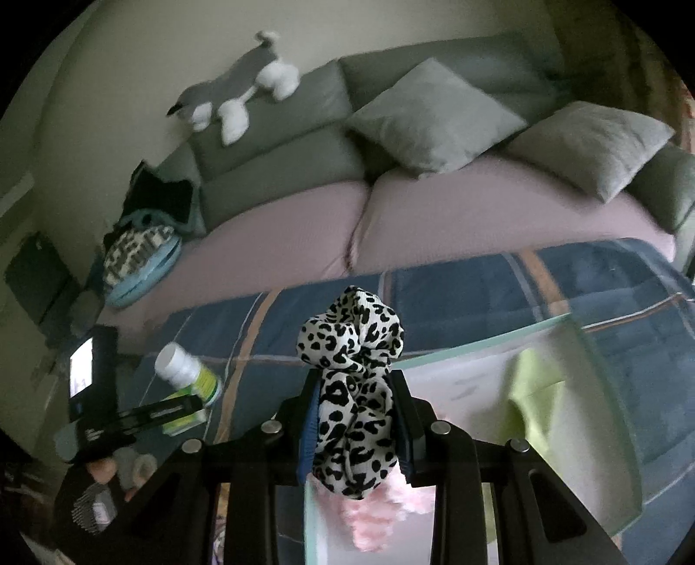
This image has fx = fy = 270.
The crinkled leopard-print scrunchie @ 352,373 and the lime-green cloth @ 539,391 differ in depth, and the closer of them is the crinkled leopard-print scrunchie.
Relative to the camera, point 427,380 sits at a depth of 25.8 cm.
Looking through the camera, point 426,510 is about 17.1 cm away.
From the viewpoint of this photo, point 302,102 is 77.3 cm away.
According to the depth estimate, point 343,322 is 12.2 cm from the camera.
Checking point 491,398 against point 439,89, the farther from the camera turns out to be point 439,89.
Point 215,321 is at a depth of 47.7 cm.
